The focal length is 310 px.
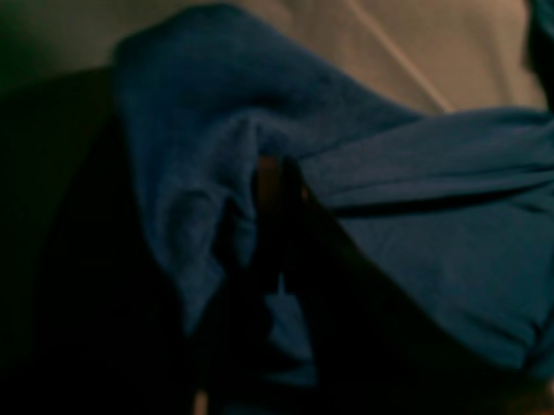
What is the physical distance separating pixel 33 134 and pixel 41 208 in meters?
0.023

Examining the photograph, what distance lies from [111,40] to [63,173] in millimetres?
47

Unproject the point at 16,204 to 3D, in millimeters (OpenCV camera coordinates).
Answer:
(-76, -1, 88)

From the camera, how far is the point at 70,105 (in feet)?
0.307

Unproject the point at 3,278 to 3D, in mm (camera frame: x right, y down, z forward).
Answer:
(-77, 20, 84)

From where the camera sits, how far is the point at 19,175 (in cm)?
8.9

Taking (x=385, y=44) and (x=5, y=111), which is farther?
(x=385, y=44)

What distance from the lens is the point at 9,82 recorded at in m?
0.089

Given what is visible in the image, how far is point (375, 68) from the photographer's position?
0.168 metres

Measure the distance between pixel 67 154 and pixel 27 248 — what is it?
0.097 ft

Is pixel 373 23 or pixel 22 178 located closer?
pixel 22 178

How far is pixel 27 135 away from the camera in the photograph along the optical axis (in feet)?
0.299

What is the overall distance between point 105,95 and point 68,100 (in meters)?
0.011

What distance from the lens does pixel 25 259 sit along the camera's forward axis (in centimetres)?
8.7

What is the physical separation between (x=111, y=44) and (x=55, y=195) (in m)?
0.052

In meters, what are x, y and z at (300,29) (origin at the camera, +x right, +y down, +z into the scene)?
(0.011, -0.083, 0.147)

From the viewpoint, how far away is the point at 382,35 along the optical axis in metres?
0.175

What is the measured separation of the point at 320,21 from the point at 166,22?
7.8 centimetres

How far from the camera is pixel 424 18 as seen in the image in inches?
7.73

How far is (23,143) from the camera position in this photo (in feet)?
0.298
